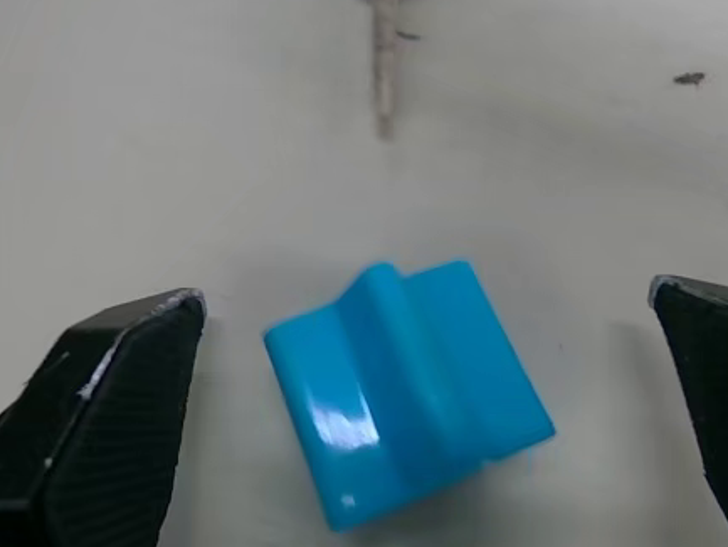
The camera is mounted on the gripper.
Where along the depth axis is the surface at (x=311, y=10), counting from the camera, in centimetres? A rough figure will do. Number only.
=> 15
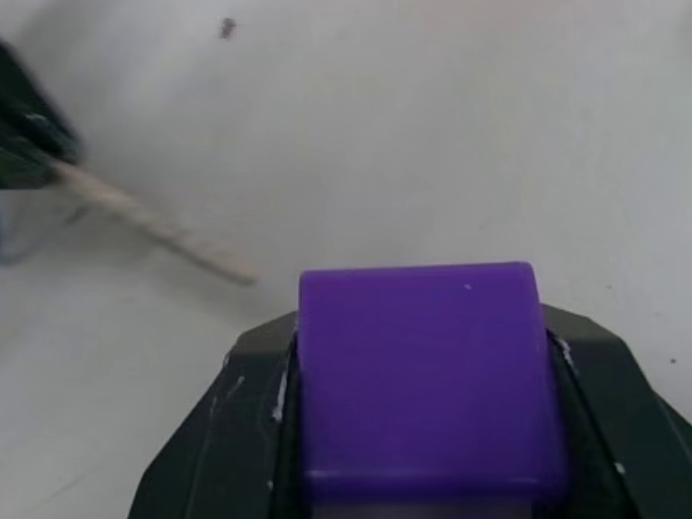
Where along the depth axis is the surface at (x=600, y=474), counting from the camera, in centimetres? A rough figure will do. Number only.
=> 6
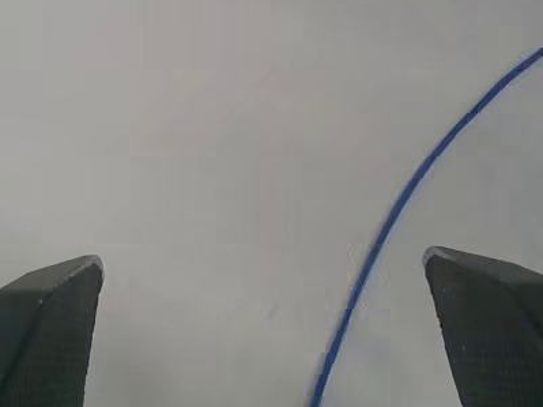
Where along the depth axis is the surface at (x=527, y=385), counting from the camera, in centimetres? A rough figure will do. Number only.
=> 7
